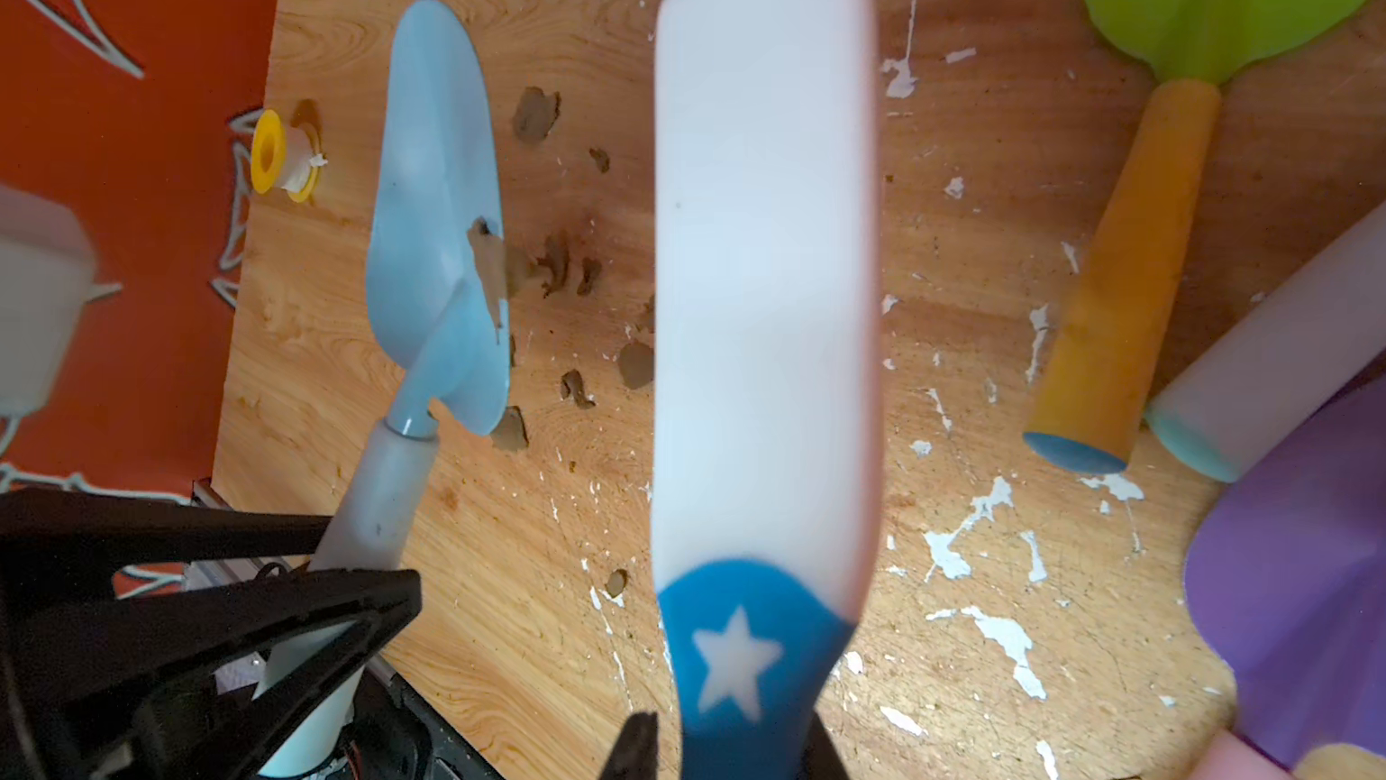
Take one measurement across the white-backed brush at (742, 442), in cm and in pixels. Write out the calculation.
Real size ≈ 2.6 cm
Edge pixels: (654, 442), (882, 443)
Size in pixels = √((882 − 654)² + (443 − 442)²) = 228 px
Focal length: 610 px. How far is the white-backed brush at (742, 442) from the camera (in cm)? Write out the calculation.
Distance = focal length × real size / size in pixels = 610 × 2.6 / 228 = 7.0 cm
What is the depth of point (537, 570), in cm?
31.8
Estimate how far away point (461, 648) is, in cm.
35.0
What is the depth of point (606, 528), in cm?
29.2
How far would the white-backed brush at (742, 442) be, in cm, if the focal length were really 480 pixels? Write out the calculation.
Distance = focal length × real size / size in pixels = 480 × 2.6 / 228 = 5.5 cm
